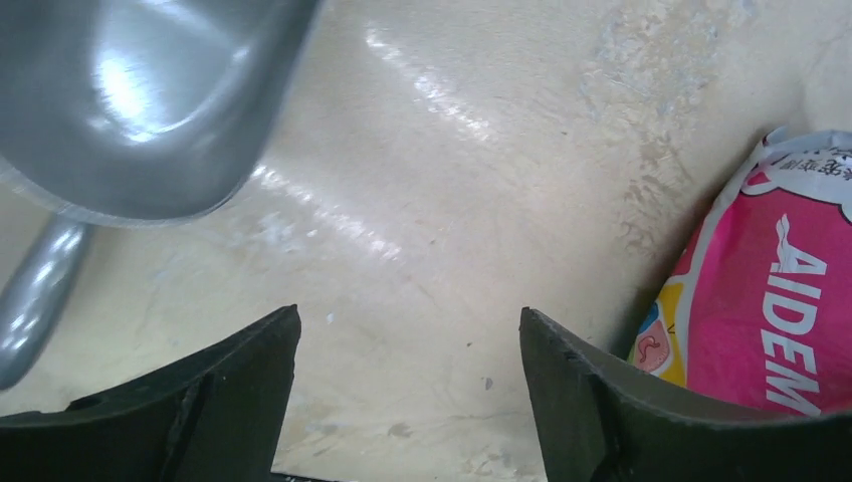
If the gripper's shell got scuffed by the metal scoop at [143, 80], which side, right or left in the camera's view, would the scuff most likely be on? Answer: left
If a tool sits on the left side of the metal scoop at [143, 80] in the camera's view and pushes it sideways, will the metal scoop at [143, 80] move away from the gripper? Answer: no
